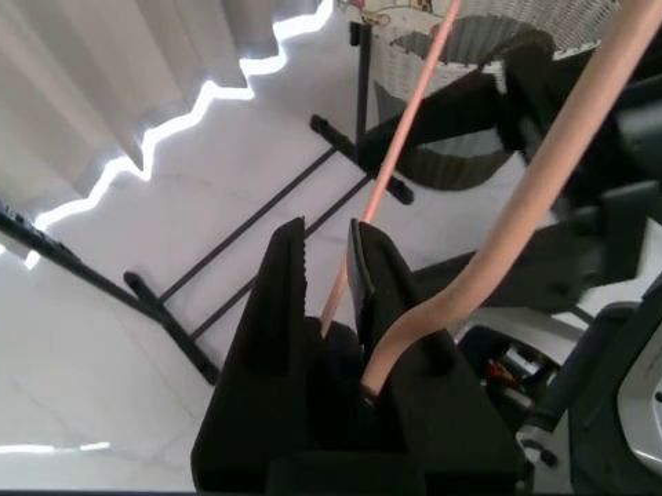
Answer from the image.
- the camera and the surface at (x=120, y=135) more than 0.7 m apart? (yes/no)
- yes
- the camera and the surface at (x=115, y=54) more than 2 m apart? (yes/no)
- no
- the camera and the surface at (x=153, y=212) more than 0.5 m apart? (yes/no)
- yes
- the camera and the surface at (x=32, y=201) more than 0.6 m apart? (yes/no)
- yes
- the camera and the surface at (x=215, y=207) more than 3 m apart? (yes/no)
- no
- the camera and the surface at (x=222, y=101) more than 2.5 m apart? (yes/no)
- no
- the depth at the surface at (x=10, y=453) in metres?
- roughly 1.04 m
